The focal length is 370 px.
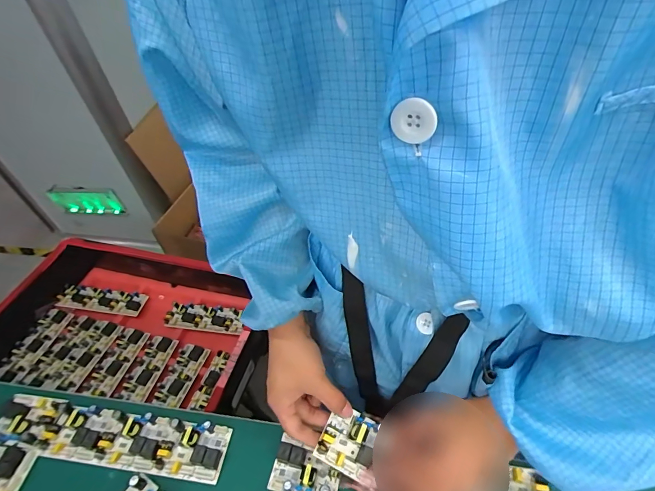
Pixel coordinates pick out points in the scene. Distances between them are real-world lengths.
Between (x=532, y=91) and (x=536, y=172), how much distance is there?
1.76 inches

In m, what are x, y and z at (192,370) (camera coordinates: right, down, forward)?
(-0.302, 0.281, 0.828)

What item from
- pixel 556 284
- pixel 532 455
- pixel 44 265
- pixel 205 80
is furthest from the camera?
pixel 44 265

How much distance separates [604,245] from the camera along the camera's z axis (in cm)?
21.1

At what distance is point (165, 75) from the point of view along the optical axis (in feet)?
1.01

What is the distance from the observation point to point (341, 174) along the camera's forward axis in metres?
0.24

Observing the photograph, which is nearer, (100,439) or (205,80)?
(205,80)

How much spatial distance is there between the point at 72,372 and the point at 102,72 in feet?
3.40

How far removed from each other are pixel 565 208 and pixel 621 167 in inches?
1.23

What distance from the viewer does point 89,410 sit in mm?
499

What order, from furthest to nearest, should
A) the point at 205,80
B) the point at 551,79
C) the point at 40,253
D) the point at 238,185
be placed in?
the point at 40,253
the point at 238,185
the point at 205,80
the point at 551,79

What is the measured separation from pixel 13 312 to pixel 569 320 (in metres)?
1.24

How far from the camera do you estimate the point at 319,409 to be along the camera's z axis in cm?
43.7

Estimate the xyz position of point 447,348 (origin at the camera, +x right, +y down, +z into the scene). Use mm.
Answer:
(107, 92, 329)

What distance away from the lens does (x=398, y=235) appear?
24.7cm

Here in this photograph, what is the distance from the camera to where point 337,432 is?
1.368ft

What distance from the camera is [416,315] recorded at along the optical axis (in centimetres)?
34.4

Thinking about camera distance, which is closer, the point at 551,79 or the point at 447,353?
the point at 551,79

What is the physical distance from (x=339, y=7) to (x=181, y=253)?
1434mm

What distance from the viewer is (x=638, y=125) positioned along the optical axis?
0.580ft

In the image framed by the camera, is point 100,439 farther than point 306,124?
Yes

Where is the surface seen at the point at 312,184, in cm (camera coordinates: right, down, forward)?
(-1.0, -4.2, 25.3)

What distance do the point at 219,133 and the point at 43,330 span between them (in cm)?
92.6
